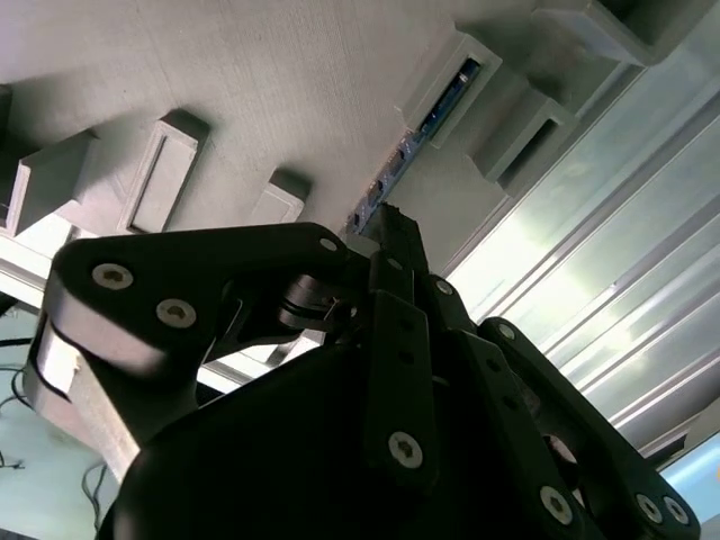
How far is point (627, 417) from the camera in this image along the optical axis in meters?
0.27

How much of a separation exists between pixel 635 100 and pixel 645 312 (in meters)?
0.11

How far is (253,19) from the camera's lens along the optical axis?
159 millimetres

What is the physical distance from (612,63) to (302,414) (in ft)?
0.56

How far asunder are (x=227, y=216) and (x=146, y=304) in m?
0.13

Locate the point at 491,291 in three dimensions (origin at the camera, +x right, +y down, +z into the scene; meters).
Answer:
(0.067, 0.013, 0.226)

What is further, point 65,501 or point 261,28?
point 65,501

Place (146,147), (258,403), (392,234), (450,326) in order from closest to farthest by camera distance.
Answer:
(258,403)
(450,326)
(392,234)
(146,147)

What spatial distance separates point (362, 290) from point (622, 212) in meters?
0.15

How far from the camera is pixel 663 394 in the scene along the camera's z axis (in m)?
0.26

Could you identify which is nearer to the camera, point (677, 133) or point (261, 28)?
point (261, 28)

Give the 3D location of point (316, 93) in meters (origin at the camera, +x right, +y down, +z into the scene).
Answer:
(-0.016, -0.067, 0.172)

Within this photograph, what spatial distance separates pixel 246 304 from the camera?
105 millimetres

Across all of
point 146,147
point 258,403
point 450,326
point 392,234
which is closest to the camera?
point 258,403

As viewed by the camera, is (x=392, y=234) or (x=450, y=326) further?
(x=392, y=234)

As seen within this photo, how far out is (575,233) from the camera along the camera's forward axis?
0.679 ft

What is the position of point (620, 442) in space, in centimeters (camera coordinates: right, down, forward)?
(5.7, 3.9, 9.6)

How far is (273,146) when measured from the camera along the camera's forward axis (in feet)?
0.60

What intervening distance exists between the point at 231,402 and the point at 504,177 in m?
0.14

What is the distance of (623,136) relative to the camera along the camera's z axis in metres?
0.18

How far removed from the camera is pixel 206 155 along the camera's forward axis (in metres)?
0.19

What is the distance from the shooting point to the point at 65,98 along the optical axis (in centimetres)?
17.5
